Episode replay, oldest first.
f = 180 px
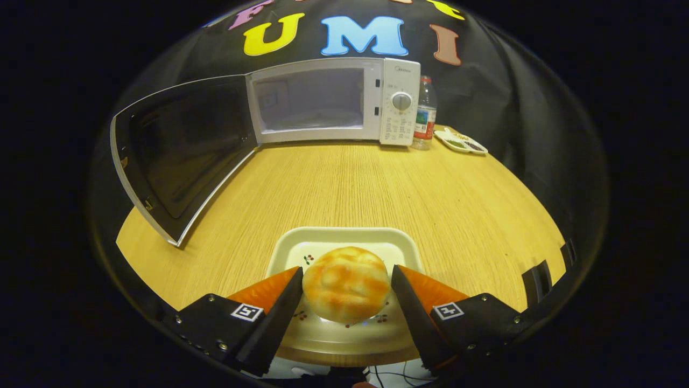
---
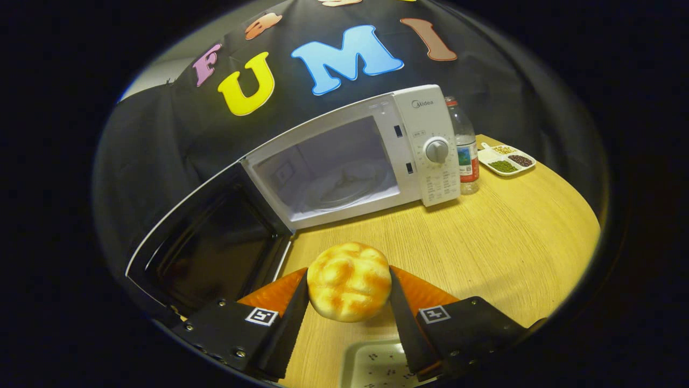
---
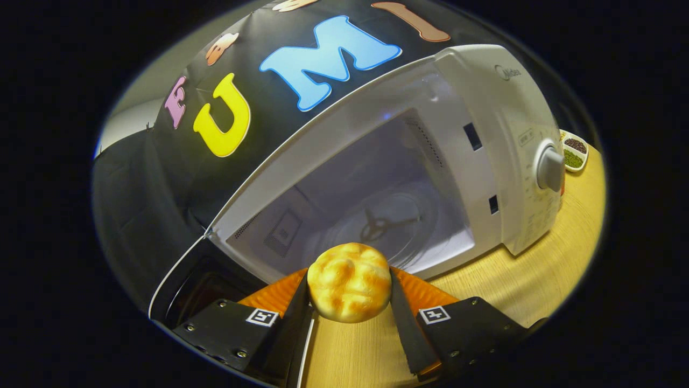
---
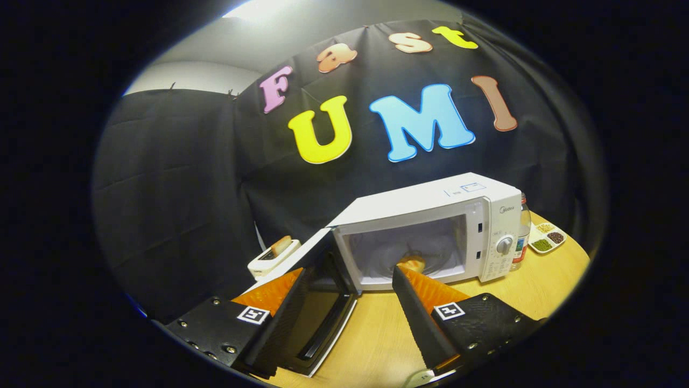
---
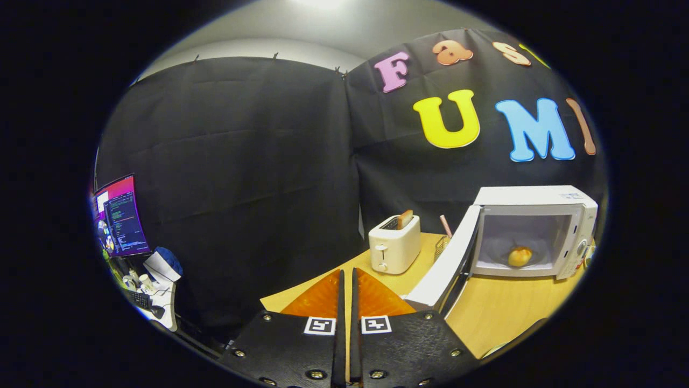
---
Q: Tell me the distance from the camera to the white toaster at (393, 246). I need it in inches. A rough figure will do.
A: 18 in
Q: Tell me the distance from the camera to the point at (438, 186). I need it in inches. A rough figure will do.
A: 29 in
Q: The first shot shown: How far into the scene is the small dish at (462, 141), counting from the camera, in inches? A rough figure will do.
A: 17 in
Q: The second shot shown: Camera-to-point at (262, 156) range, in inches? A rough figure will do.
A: 11 in
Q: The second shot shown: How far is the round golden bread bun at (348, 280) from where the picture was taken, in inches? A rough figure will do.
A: 4 in
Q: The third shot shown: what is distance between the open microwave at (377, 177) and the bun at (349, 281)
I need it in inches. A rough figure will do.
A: 11 in
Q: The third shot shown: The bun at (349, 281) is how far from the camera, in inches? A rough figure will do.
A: 4 in
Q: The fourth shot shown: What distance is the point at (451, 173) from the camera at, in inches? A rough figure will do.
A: 22 in
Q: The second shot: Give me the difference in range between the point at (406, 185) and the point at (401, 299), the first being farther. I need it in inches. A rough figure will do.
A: 8 in
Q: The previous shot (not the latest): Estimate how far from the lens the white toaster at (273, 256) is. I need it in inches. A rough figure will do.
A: 17 in
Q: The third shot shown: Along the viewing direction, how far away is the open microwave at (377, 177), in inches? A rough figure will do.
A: 14 in
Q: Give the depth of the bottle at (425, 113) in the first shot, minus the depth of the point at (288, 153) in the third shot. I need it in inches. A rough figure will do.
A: 8 in
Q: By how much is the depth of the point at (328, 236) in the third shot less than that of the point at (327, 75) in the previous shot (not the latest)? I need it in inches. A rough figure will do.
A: 11 in
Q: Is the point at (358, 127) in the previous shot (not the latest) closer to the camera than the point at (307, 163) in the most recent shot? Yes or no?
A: yes
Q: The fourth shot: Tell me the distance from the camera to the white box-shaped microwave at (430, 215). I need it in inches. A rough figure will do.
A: 11 in
